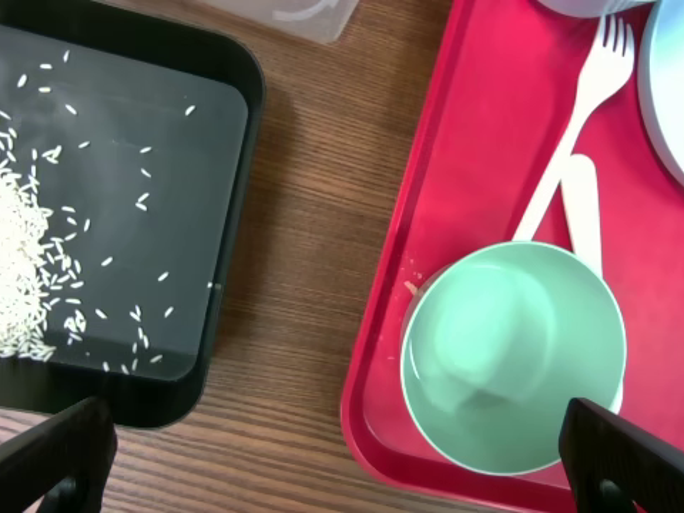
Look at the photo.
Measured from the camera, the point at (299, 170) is 259 millimeters away.
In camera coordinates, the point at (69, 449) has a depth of 80 millimeters.
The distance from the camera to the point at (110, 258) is 244 millimeters.
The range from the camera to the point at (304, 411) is 267 millimeters.
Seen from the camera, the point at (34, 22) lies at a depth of 226 millimeters.
